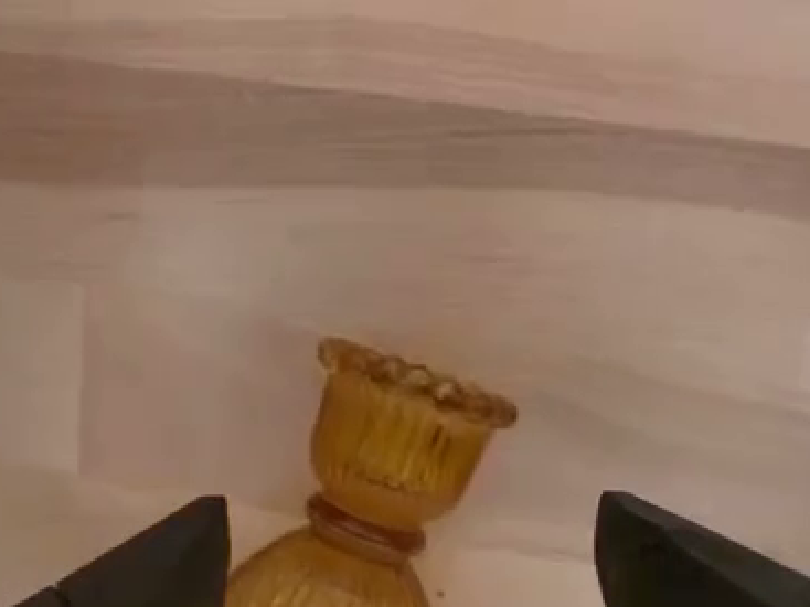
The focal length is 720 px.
Prompt: The gripper should point straight at the amber holder near column 356, row 577. How far must it move in each in-plane direction, in millimeters? Digits only. Use signs: + is left and up.
Response: (9, -24)

Prompt: What is the depth gap between the gripper fingertips and the amber holder near column 356, row 577, along the approach direction only, in millimeters? Digits only.
Response: 21

